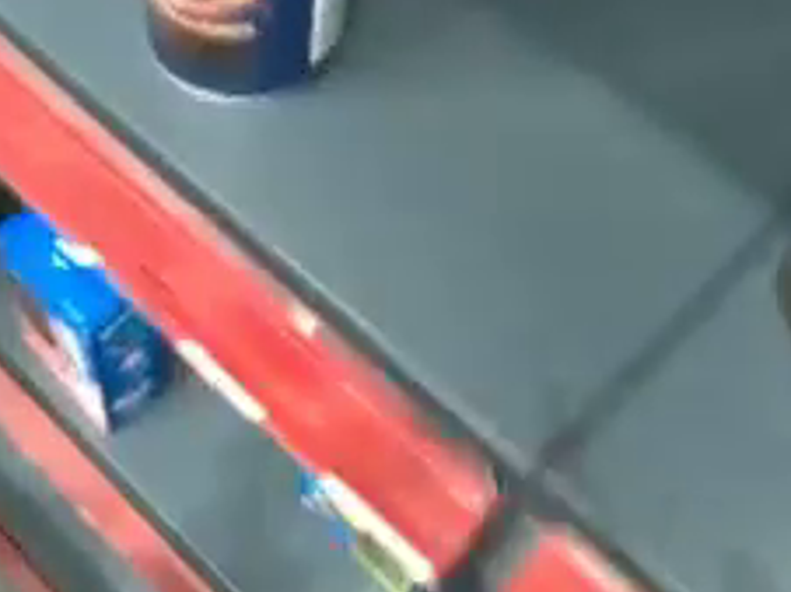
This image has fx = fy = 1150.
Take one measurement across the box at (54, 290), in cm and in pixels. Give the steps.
Actual span ~ 15.0 cm
Edge pixels: (0, 225), (147, 404)
Span in pixels = sqrt((147 - 0)**2 + (404 - 225)**2) = 232 px
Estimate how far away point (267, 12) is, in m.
0.34
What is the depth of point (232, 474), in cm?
74.7
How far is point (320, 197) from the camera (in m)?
0.35
